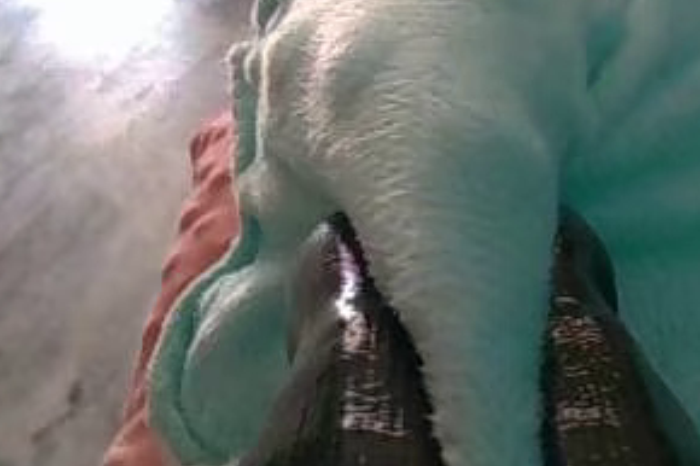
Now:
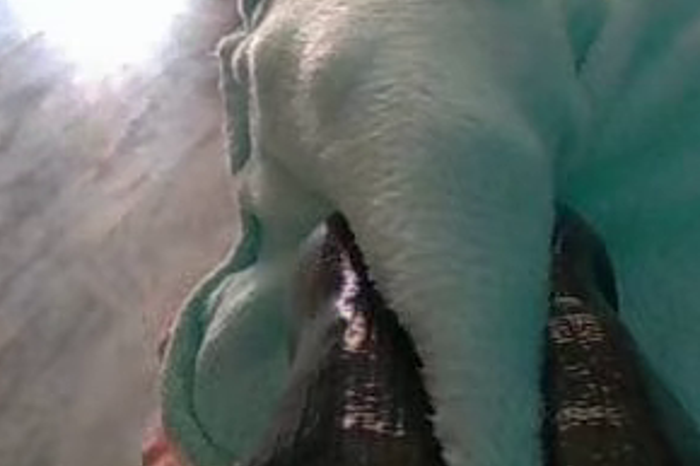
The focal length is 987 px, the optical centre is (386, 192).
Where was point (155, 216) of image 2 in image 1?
[161, 123]
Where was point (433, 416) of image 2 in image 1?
on the gripper
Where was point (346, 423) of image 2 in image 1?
on the gripper
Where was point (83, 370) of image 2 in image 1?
[91, 263]
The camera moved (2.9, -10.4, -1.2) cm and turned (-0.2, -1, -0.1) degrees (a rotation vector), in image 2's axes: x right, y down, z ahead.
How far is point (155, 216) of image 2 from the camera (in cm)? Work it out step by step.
Match in image 1: (161, 123)
Lens distortion: small
Corrected for the turn = (161, 123) rotated by (0.2, 1, 0.1) degrees = (179, 119)
Shift in y = 119 - 216 = -97 px
Pixels from centre = 119 - 192 = -73 px
Depth = (focal length * move down - pixels from centre * move ahead) / shift = (987 * (-10.4) - (-73) * (-1.2)) / (-97) = (-10264.8 - 87.6) / (-97) = -10352.4 / (-97) = 106.7 cm
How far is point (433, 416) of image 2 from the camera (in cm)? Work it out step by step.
Match in image 1: it moves with the camera, so can't triangulate
Depth by eye ~ 6.5 cm
